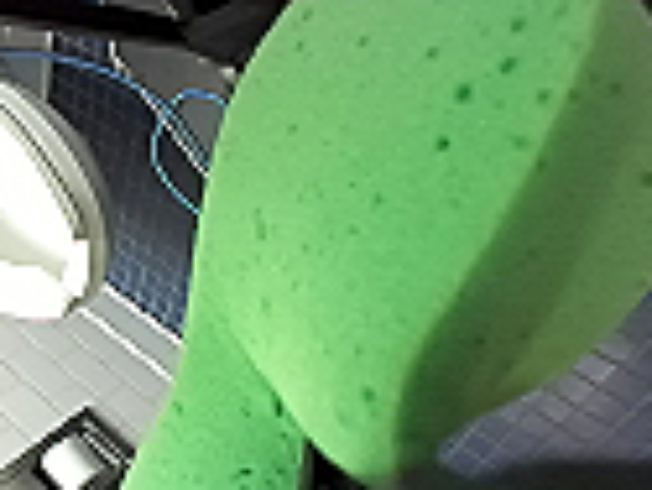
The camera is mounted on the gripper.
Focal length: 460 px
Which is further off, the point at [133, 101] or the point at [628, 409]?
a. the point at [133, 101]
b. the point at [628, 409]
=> a
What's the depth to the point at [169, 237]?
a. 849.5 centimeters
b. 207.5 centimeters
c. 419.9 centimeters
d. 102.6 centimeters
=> d
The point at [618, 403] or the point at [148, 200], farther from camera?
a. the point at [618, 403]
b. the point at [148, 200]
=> b
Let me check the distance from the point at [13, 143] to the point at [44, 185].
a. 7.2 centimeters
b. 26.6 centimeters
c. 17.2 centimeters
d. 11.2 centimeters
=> a
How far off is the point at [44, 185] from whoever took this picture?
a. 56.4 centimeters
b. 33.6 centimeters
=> a
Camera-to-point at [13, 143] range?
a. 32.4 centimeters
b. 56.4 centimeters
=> b
